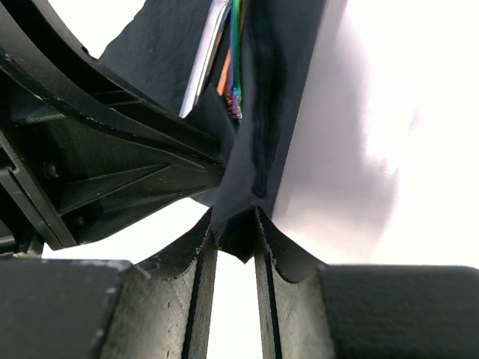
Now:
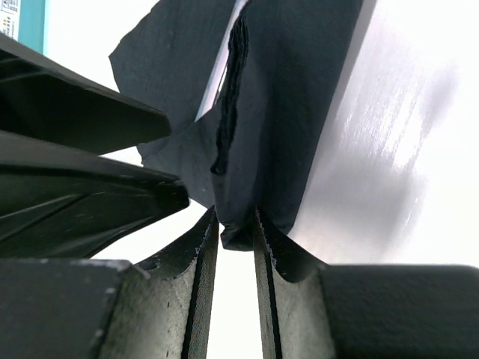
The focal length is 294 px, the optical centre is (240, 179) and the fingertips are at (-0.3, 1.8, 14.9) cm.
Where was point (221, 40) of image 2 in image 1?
[199, 41]
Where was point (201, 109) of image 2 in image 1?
[184, 106]
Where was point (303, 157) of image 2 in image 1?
[279, 144]
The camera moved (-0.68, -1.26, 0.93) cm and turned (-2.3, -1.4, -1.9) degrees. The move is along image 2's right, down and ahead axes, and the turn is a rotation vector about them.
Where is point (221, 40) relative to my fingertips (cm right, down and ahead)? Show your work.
In image 1: (199, 41)
Lens distortion: small, but the shift is too small to rely on once the turn is undone
Estimated depth ≈ 16.2 cm
Right of the camera = (x - centre x) × depth / focal length = (221 - 240) × 16.2 / 294 = -1.0 cm
Down from the camera = (y - centre y) × depth / focal length = (40 - 179) × 16.2 / 294 = -7.7 cm
Offset = (right, down, depth) - fingertips = (-1.0, -7.7, 16.2) - (-0.3, 1.8, 14.9) = (-0.7, -9.5, 1.3) cm
Would the fingertips close on that exact spot? no
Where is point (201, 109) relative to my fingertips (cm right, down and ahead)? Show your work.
In image 1: (184, 106)
Lens distortion: small
With the camera's turn undone = (184, 106) rotated by (2.3, 1.4, 1.9) degrees = (193, 92)
Shift in y = 92 - 109 = -17 px
Pixels from centre = 92 - 179 = -87 px
Depth = (focal length × move down - pixels from centre × move ahead) / shift = (294 × (-1.26) - (-87) × 0.93) / (-17) = (-370.44 - (-80.91)) / (-17) = -289.53 / (-17) = 17.0 cm
Right of the camera = (x - centre x) × depth / focal length = (201 - 240) × 17.0 / 294 = -2.3 cm
Down from the camera = (y - centre y) × depth / focal length = (109 - 179) × 17.0 / 294 = -4.0 cm
Offset = (right, down, depth) - fingertips = (-2.3, -4.0, 17.0) - (-0.3, 1.8, 14.9) = (-2.0, -5.8, 2.1) cm
Would the fingertips close on that exact spot? no
